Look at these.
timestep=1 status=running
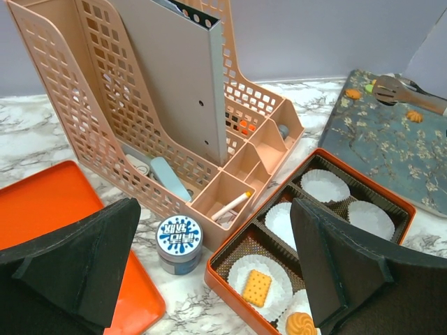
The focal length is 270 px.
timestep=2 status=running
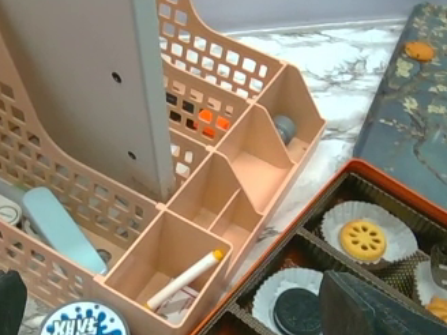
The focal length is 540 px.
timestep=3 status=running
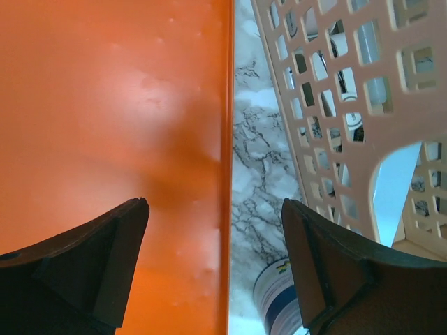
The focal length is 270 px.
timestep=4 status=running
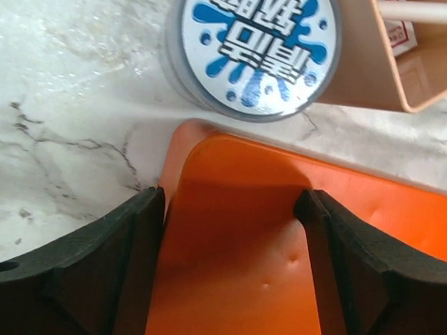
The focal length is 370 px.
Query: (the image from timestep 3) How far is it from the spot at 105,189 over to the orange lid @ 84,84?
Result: Around 7.6 cm
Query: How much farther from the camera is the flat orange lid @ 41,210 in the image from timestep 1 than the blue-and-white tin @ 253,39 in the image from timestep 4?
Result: 30.3 cm
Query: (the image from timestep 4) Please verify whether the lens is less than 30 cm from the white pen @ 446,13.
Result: Yes
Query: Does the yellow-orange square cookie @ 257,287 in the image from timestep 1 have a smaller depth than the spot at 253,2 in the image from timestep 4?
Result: No
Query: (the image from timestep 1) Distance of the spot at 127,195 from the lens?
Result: Around 47.3 cm
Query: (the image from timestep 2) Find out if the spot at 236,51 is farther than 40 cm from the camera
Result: Yes
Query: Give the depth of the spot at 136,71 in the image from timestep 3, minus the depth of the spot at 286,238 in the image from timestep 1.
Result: -25.7 cm
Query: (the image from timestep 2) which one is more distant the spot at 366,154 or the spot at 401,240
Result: The spot at 366,154
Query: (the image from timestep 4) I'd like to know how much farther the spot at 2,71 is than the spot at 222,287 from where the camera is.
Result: Around 3.3 cm
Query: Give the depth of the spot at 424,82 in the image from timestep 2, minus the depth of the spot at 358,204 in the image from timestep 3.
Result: 59.5 cm
